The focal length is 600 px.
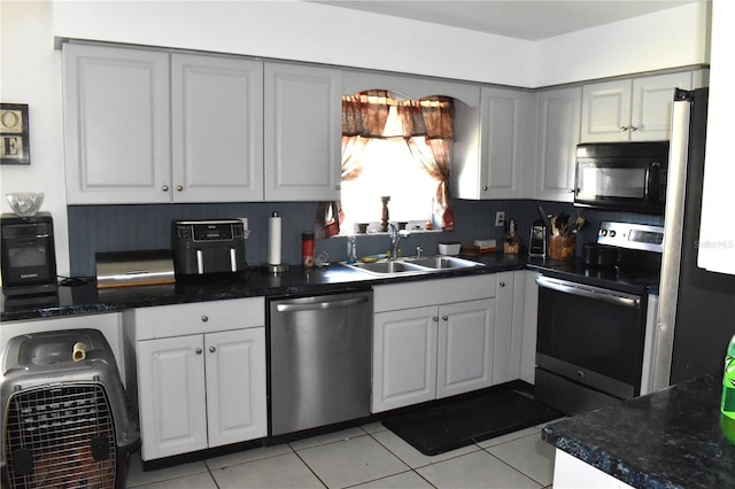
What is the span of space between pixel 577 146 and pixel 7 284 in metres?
3.24

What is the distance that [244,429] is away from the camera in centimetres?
303

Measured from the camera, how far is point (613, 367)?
332 centimetres

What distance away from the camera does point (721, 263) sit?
1.08 m

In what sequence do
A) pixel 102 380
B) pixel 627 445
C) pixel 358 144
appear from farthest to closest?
pixel 358 144 > pixel 102 380 > pixel 627 445

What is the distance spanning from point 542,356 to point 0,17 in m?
3.47

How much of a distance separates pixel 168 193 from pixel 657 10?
2.83 m

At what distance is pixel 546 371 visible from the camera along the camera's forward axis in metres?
3.76

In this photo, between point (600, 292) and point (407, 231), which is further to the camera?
point (407, 231)

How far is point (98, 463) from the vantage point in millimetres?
2547

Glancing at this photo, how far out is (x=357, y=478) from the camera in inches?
114

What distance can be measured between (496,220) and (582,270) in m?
0.98

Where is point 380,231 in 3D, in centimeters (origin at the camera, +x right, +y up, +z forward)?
(9, 9, 403)

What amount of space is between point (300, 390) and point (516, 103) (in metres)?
2.36

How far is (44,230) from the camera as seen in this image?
9.11 feet

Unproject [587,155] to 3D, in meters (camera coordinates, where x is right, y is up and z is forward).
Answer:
(1.34, 0.54, 3.67)

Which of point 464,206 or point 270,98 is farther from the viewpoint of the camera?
point 464,206

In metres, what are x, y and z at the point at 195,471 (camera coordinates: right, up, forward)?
(-0.83, -1.09, 2.91)

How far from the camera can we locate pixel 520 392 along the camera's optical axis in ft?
13.1

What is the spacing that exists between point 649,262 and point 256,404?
8.07ft

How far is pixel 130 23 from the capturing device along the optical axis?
9.23 ft

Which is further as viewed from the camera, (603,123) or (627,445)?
(603,123)

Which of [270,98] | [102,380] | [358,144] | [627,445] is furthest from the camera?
[358,144]
